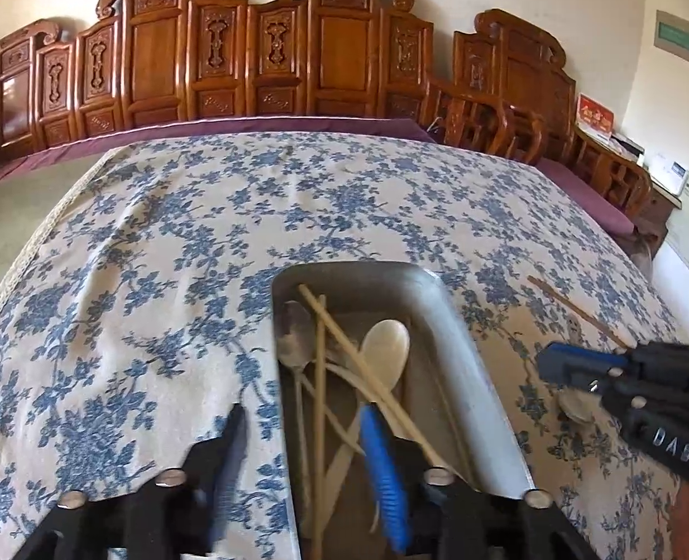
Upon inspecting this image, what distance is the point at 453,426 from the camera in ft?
0.690

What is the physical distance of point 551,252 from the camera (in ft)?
1.388

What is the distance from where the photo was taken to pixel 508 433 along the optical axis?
6.10 inches

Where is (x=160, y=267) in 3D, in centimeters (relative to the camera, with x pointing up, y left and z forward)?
(1.6, 17.2, 29.1)

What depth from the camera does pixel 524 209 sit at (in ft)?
1.689

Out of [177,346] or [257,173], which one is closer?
[177,346]

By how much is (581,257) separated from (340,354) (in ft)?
1.433

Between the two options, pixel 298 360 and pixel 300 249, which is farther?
pixel 300 249

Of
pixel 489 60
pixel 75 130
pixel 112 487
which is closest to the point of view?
pixel 112 487

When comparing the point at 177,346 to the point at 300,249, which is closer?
the point at 177,346

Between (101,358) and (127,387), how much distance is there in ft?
0.130

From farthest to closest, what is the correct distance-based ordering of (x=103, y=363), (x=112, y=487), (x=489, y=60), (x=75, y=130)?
(x=489, y=60)
(x=75, y=130)
(x=103, y=363)
(x=112, y=487)

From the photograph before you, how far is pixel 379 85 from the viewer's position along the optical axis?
3.790 ft

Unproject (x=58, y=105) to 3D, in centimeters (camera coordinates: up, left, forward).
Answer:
(77.5, 110.3, 89.5)

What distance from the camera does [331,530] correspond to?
5.93 inches

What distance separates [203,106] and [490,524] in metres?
1.350

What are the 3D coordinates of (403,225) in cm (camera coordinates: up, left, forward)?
(6.3, -6.8, 38.9)

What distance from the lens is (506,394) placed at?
23.7cm

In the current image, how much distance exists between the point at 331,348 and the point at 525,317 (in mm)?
208

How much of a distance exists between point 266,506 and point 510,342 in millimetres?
239

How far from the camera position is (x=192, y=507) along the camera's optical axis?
0.212 ft

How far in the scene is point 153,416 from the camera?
184 mm

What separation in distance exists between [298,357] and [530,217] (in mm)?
462
